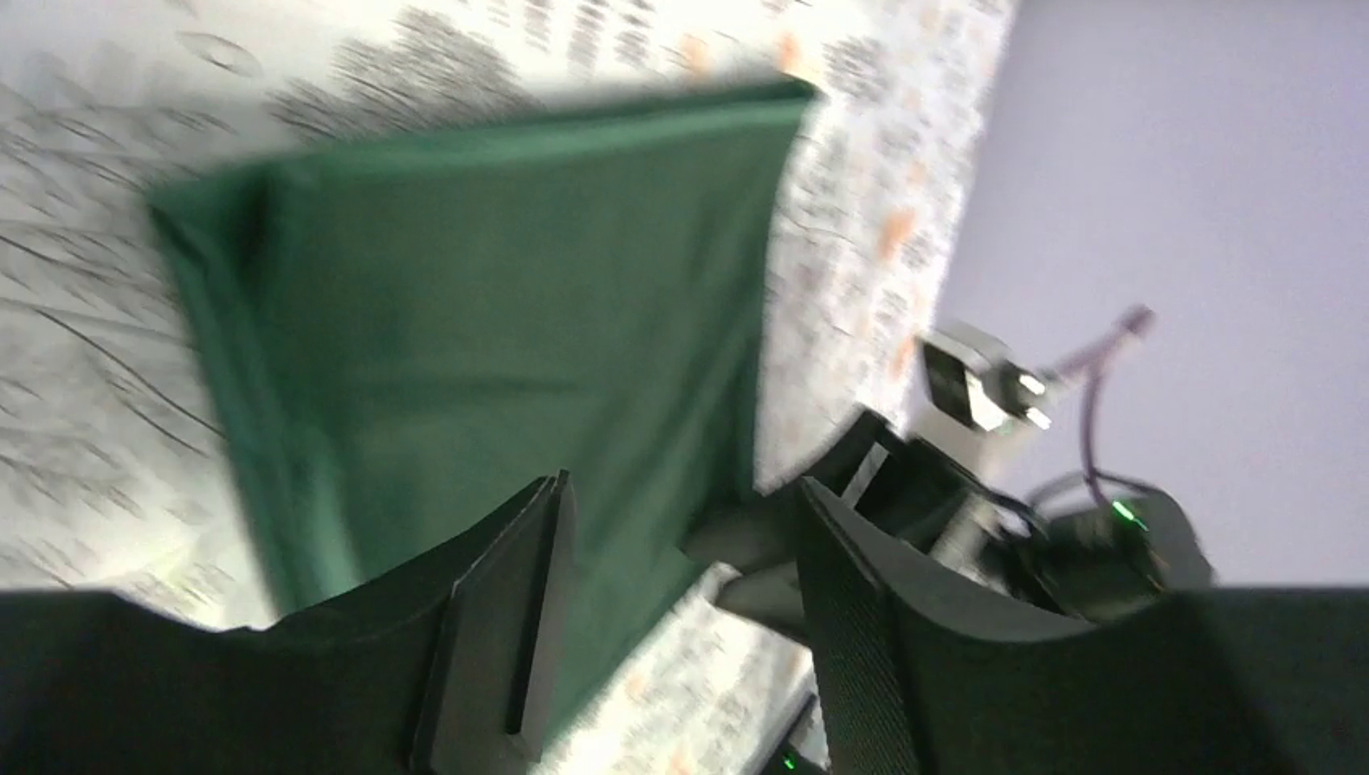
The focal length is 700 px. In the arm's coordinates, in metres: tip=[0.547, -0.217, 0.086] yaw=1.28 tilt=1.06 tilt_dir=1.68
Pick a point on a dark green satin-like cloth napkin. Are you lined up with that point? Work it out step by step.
Dark green satin-like cloth napkin: at (472, 294)
Spot straight below the gripper: (452, 396)
Gap right in the image ~ 0.010 m
Gap up in the image ~ 0.025 m
Image right, in the arm's axes = (cos(yaw), sin(yaw)) = (cos(1.28), sin(1.28)) = (0.287, 0.958)
Image up, in the arm's axes = (-sin(yaw), cos(yaw)) = (-0.958, 0.287)
Move = gap right * image right + gap up * image up = 0.010 * (0.287, 0.958) + 0.025 * (-0.958, 0.287) = (-0.021, 0.017) m
Goal = tip + move = (0.547, -0.217) + (-0.021, 0.017) = (0.526, -0.200) m
Distance to move = sqrt((-0.021)**2 + 0.017**2) = 0.027 m
Lined up (within 0.02 m)? 0.027 >= 0.02, so no
